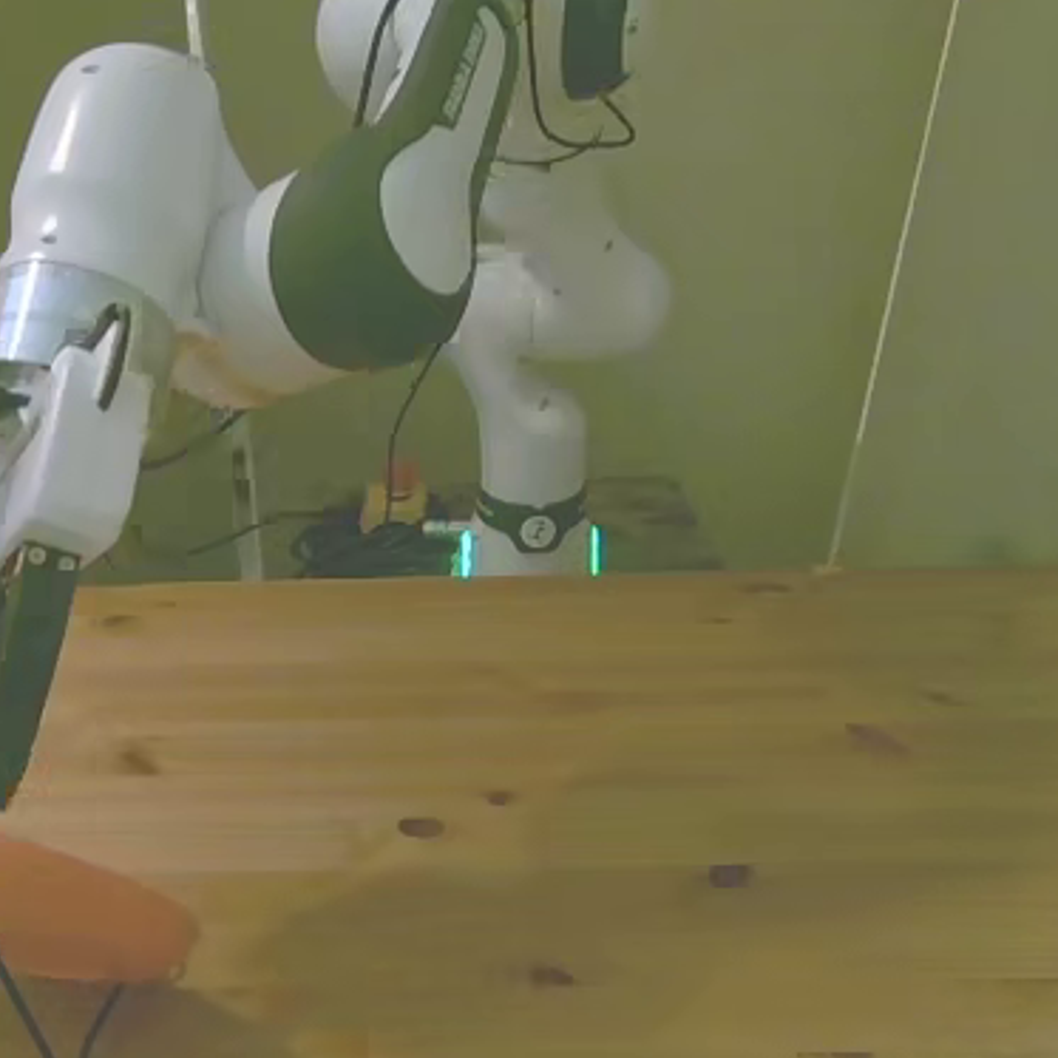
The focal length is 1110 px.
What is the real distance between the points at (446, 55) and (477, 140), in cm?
4.1
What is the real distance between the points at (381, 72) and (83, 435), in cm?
34.3
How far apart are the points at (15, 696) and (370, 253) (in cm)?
23.4
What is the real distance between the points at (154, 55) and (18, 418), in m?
0.17
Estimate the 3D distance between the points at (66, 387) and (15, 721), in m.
0.13
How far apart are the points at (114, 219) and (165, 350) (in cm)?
5.7
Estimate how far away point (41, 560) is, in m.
0.42
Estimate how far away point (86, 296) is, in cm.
45.7
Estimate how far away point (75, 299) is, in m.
0.46
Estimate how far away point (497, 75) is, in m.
0.57
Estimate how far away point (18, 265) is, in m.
0.46
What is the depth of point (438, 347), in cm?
50.7
